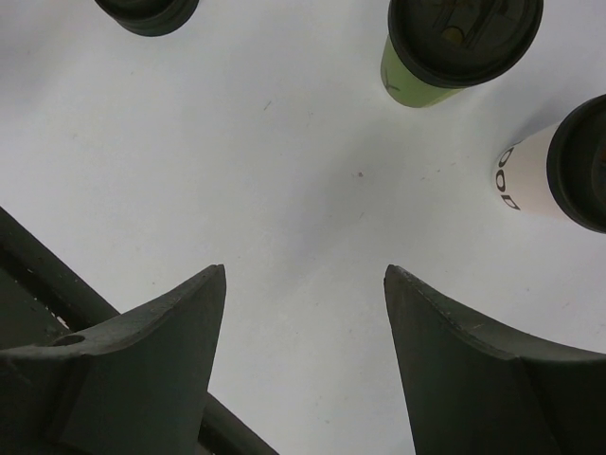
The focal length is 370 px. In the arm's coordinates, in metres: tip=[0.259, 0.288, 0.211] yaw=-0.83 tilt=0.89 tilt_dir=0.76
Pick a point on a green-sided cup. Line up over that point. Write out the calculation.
Green-sided cup: pixel (417, 83)
Where the gripper would land: (310, 248)
Gap right in the image ~ 0.073 m
Gap up in the image ~ 0.116 m
Image right, in the arm's axes = (cos(yaw), sin(yaw)) = (cos(-0.83), sin(-0.83)) = (0.675, -0.738)
Image up, in the arm's axes = (-sin(yaw), cos(yaw)) = (0.738, 0.675)
Move = gap right * image right + gap up * image up = 0.073 * (0.675, -0.738) + 0.116 * (0.738, 0.675) = (0.135, 0.024) m
Goal = tip + move = (0.259, 0.288) + (0.135, 0.024) = (0.394, 0.312) m
Distance to move = sqrt(0.135**2 + 0.024**2) = 0.137 m
Lined up already (within 0.02 m)? 0.137 >= 0.02, so no
